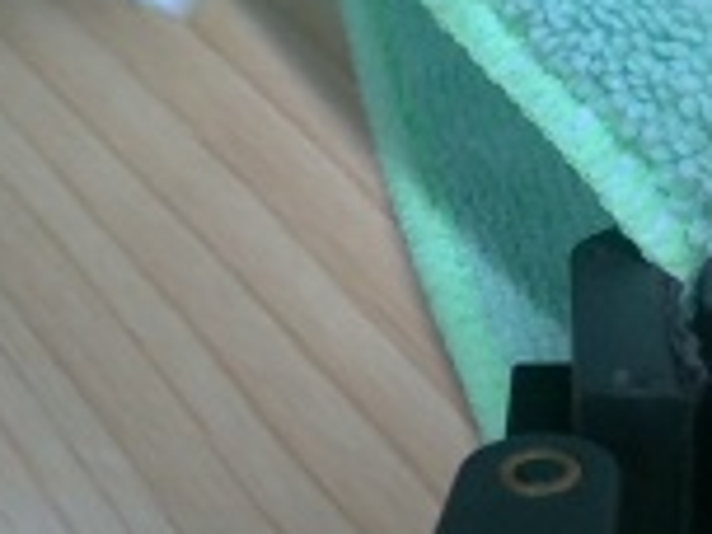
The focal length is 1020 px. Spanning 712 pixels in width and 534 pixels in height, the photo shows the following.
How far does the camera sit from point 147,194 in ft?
0.493

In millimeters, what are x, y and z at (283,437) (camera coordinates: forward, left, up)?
(132, 8, -21)

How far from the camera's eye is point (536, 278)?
11.3 centimetres

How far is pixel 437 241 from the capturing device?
0.122 m

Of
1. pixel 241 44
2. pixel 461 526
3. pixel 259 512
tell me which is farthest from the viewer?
pixel 241 44

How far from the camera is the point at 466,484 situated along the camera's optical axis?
0.068 m

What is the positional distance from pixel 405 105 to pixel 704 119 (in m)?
0.046

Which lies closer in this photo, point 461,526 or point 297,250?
point 461,526

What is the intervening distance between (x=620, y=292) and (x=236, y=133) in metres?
0.076

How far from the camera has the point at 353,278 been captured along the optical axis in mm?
137

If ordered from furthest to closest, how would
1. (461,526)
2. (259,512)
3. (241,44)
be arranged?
(241,44) > (259,512) > (461,526)

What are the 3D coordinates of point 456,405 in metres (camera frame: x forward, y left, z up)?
(0.125, -0.013, -0.017)

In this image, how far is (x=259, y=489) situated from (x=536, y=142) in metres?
0.054

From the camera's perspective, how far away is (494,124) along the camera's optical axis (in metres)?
0.125

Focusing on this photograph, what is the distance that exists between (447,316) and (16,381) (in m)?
0.060

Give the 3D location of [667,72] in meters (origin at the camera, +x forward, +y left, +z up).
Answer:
(0.100, -0.032, 0.020)

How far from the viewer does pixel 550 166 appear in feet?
0.395

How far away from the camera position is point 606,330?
3.20 inches

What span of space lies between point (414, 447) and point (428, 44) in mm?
53

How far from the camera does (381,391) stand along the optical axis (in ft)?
0.427

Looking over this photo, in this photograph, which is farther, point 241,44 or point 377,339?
point 241,44

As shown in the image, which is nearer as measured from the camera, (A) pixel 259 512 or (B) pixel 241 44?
(A) pixel 259 512
